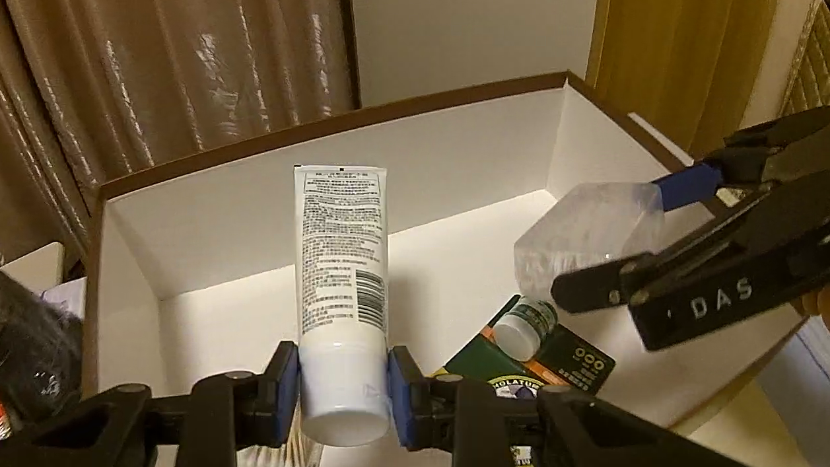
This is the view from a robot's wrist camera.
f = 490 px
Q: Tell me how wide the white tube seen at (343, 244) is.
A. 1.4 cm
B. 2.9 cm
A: B.
